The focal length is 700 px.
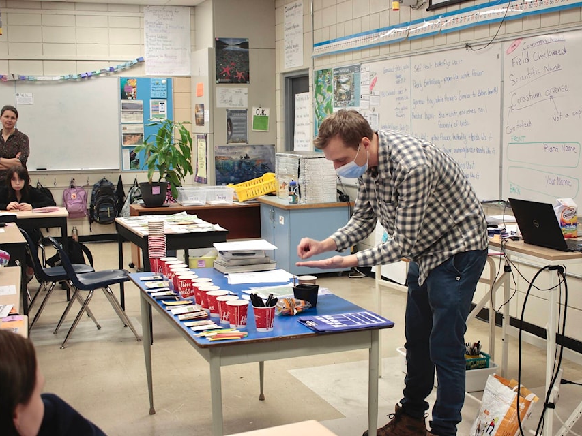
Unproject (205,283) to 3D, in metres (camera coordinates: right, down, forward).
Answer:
(-0.36, 0.28, 3.00)

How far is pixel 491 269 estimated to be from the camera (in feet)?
13.1

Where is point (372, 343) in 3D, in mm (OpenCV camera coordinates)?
(305, 472, 2640)

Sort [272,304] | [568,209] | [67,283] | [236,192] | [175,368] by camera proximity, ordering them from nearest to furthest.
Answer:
[272,304]
[568,209]
[175,368]
[67,283]
[236,192]

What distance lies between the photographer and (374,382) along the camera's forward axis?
2.70 m

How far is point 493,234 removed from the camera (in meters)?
3.58

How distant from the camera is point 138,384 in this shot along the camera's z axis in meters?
4.09

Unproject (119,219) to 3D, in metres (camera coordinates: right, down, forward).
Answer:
(-1.42, 0.01, 5.80)

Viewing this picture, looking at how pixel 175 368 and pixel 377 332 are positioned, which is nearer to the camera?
pixel 377 332

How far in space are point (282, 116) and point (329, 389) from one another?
5129mm

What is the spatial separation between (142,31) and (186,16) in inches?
23.4

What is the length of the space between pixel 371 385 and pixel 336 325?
316 millimetres

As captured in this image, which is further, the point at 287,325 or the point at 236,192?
the point at 236,192

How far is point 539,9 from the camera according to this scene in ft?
14.7

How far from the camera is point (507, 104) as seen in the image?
481 centimetres

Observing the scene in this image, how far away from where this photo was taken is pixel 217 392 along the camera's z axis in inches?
96.4

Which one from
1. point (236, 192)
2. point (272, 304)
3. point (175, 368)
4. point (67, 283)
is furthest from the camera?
point (236, 192)

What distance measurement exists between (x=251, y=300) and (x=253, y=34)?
6.40 metres

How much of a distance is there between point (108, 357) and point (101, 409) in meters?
0.86

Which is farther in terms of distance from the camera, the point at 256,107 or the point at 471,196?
the point at 256,107

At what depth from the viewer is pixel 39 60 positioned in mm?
8650

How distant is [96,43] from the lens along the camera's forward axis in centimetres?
887

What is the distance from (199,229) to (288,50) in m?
3.66
